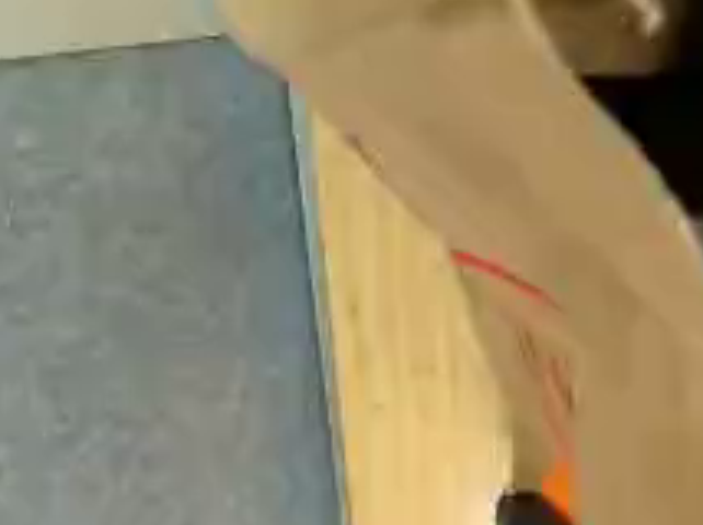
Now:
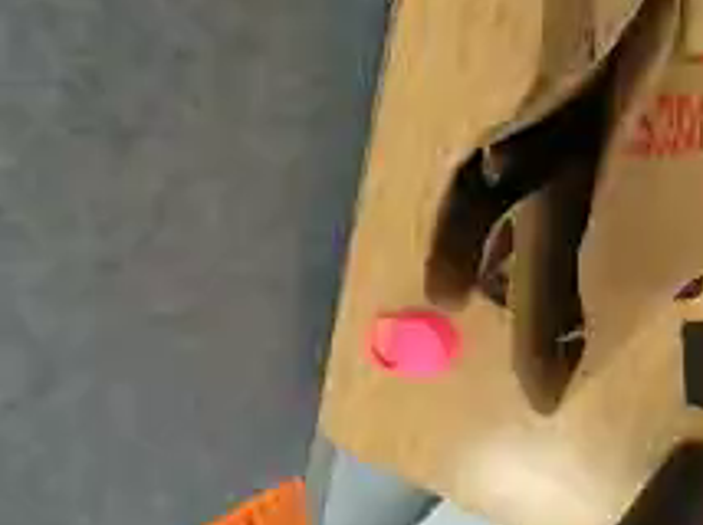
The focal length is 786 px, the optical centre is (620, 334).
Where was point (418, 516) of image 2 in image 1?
out of view
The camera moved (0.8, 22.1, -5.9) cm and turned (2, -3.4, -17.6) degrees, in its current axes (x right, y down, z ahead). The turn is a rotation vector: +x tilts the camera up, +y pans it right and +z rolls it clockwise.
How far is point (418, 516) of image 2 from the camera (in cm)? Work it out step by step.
In image 1: out of view, so can't triangulate
Depth ≈ 109.3 cm
